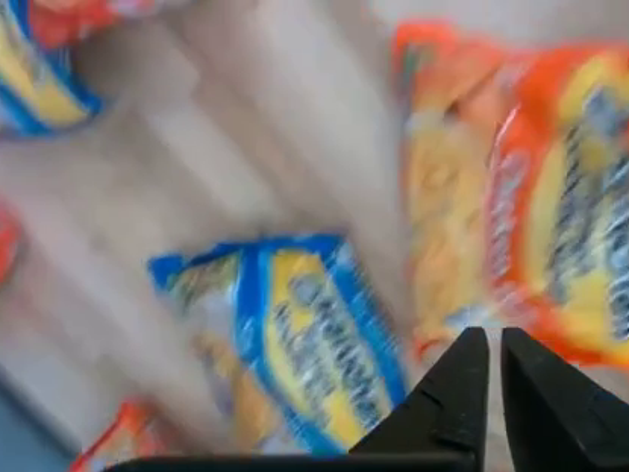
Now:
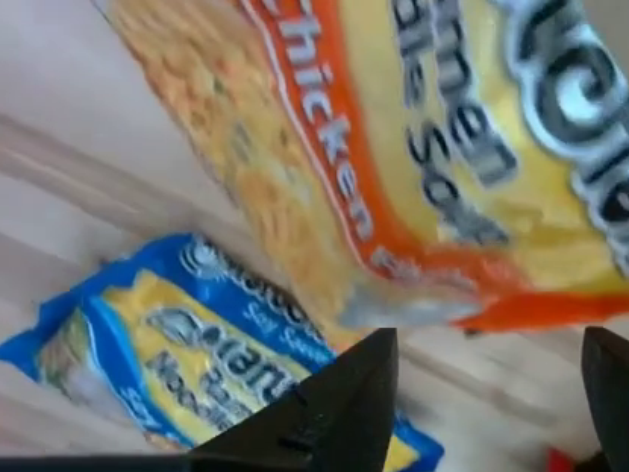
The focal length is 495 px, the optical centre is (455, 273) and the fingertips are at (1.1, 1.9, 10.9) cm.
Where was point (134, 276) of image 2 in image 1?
[305, 251]
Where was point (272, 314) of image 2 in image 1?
[366, 306]
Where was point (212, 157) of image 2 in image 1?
[422, 209]
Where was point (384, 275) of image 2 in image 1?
[496, 300]
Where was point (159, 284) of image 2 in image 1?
[317, 262]
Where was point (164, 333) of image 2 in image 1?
[295, 291]
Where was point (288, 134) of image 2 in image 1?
[476, 215]
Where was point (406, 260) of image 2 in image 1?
[517, 294]
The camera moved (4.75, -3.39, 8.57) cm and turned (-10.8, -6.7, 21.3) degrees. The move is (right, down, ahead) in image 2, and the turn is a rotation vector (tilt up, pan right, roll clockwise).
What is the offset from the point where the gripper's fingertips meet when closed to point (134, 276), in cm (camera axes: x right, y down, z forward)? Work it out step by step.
Same point in image 1: (305, 251)
Lens distortion: small
Corrected for the turn = (305, 251) rotated by (10.8, 6.7, -21.3) degrees = (348, 205)
Disparity in x = 348 - 134 = 214 px
Pixels from centre = 348 - 455 = -107 px
Depth = (focal length * move right - pixels from centre * move ahead) / disparity = (495 * 4.75 - (-107) * 8.57) / 214 = (2351.25 - (-916.99)) / 214 = 3268.24 / 214 = 15.3 cm
Right of the camera: about -10.1 cm
Down from the camera: about 0.1 cm
From the fingertips = (right, down, depth) - fingertips = (-10.1, 0.1, 15.3) - (1.1, 1.9, 10.9) = (-11.2, -1.8, 4.4) cm
Is that point where the fingertips would close? no
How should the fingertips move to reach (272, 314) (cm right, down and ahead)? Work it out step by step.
Same point in image 1: (366, 306)
Lens distortion: small
Corrected for the turn = (366, 306) rotated by (10.8, 6.7, -21.3) degrees = (424, 234)
Disparity in x = 424 - 272 = 152 px
Pixels from centre = 424 - 455 = -31 px
Depth = (focal length * move right - pixels from centre * move ahead) / disparity = (495 * 4.75 - (-31) * 8.57) / 152 = (2351.25 - (-265.67)) / 152 = 2616.92 / 152 = 17.2 cm
Right of the camera = (x - centre x) * depth / focal length = (272 - 455) * 17.2 / 495 = -6.4 cm
Down from the camera = (y - centre y) * depth / focal length = (314 - 273) * 17.2 / 495 = 1.4 cm
From the fingertips = (right, down, depth) - fingertips = (-6.4, 1.4, 17.2) - (1.1, 1.9, 10.9) = (-7.5, -0.5, 6.3) cm
Is that point where the fingertips would close? no
